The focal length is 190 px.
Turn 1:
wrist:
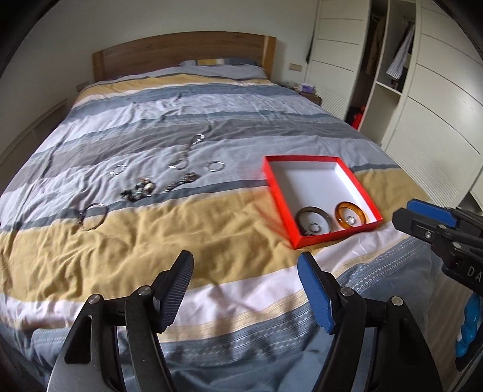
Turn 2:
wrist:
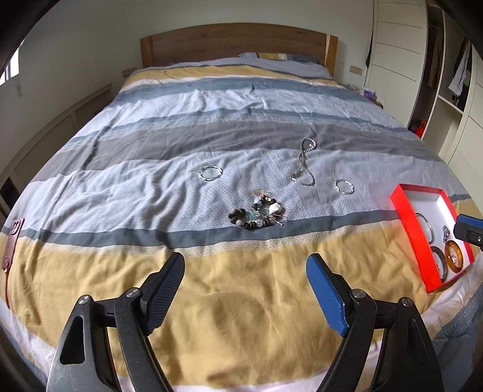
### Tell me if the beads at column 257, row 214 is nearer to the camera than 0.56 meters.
Yep.

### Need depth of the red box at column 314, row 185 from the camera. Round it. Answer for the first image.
Approximately 0.40 meters.

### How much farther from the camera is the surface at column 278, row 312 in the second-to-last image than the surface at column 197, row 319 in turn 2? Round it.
0.04 meters.

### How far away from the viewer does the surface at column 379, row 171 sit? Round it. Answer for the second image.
Approximately 0.34 meters.

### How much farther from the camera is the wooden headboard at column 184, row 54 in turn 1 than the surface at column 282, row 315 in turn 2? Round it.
1.07 meters.

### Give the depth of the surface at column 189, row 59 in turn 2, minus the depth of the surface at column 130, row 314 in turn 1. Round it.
1.16 meters.

